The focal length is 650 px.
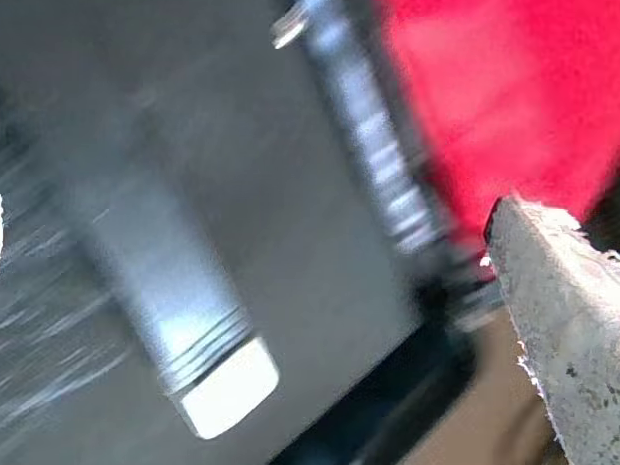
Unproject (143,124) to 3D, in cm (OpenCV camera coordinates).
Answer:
(-4.4, -2.9, 16.6)

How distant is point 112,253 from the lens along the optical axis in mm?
170

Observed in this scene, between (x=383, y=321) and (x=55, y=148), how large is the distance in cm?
14.5

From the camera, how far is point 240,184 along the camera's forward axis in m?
0.191

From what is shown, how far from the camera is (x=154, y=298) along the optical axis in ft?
0.597

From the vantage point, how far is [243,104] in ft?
0.606

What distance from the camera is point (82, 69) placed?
0.152 meters

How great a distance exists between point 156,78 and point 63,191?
0.126 ft

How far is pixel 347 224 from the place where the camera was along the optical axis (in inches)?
8.83

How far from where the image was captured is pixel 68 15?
146 mm

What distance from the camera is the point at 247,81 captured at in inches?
7.23

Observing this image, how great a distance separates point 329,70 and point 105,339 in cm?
10.5

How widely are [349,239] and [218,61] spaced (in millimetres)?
81

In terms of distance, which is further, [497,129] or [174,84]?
[497,129]

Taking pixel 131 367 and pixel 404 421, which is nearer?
pixel 131 367

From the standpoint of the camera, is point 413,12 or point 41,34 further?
point 413,12

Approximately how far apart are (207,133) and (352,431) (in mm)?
130

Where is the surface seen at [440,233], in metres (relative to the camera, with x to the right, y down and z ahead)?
(0.047, 0.001, 0.256)

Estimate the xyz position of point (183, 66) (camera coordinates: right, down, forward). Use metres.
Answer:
(-0.034, -0.044, 0.170)

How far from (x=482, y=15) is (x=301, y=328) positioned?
0.115 meters

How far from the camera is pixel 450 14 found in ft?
0.689
